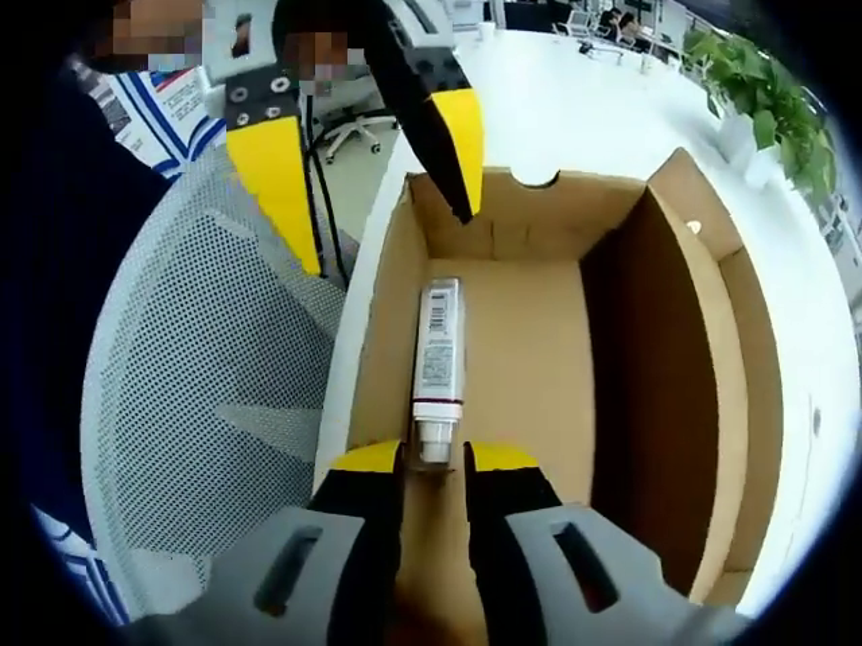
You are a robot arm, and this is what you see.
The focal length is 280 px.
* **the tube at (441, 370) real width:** 0.030m.
